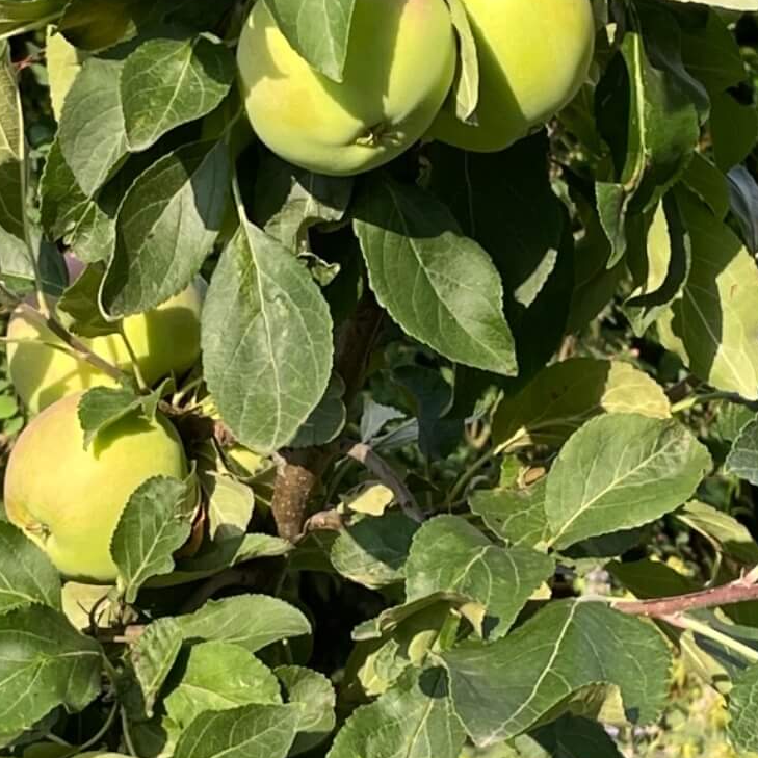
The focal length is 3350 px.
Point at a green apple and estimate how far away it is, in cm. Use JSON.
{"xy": [366, 85], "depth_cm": 103.8}
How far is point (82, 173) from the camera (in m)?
1.090
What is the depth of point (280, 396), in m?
1.086
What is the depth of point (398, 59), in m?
1.042
